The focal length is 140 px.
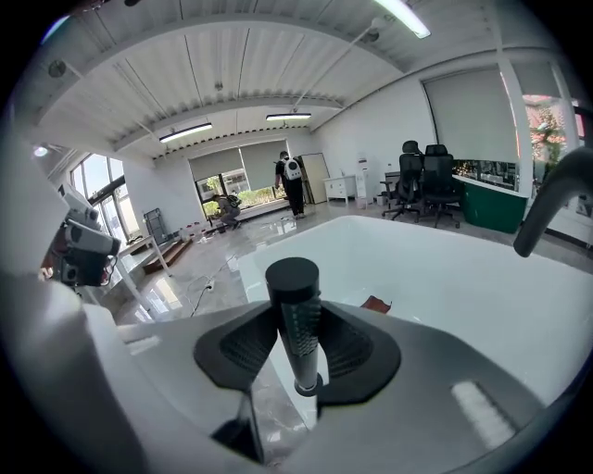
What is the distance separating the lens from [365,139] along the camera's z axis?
2.952 metres

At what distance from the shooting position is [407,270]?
0.581 meters

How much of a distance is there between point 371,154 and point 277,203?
10.590ft

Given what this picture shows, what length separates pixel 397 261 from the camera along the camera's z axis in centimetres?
63.1

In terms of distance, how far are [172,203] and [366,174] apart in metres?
5.662

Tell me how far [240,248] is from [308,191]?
315.4 centimetres

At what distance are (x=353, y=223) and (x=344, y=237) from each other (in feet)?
0.351

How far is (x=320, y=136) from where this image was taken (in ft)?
13.886

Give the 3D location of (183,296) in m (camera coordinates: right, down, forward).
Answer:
(-1.373, 0.752, 1.283)

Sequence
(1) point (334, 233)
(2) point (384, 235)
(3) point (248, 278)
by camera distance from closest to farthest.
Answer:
(3) point (248, 278) < (2) point (384, 235) < (1) point (334, 233)

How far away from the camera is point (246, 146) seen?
3.940m

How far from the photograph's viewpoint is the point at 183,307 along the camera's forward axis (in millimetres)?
1107

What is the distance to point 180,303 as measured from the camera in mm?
1177

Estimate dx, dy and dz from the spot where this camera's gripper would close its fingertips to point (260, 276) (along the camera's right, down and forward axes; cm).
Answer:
(-12.7, 9.5, 35.1)

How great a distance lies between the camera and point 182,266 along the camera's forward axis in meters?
2.082

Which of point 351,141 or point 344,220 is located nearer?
point 344,220

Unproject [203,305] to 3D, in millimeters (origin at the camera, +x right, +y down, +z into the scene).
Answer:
(-959, 714, 1132)

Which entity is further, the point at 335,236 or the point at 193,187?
the point at 193,187

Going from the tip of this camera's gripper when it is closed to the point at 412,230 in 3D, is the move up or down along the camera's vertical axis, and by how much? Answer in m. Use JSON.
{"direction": "up", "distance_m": 0.069}

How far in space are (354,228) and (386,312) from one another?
51.9 centimetres

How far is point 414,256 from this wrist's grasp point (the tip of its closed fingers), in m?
0.714

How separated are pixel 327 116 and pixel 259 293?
4816mm

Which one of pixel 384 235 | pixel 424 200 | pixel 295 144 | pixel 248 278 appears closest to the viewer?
pixel 248 278

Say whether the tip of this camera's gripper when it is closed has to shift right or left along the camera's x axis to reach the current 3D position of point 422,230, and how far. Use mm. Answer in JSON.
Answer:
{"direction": "right", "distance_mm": 578}

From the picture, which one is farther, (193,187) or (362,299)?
(193,187)

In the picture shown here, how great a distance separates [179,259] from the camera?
2.403 meters

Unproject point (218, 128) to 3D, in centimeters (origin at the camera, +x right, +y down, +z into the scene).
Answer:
(-218.7, -282.3, 288.5)
